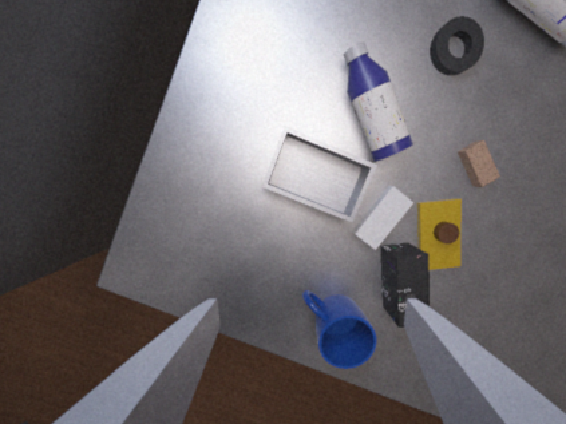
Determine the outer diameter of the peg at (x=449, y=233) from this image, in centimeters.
3 centimeters
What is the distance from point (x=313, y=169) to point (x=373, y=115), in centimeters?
11 centimeters
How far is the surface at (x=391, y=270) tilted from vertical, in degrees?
1°
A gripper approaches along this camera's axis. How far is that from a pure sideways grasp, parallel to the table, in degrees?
83°
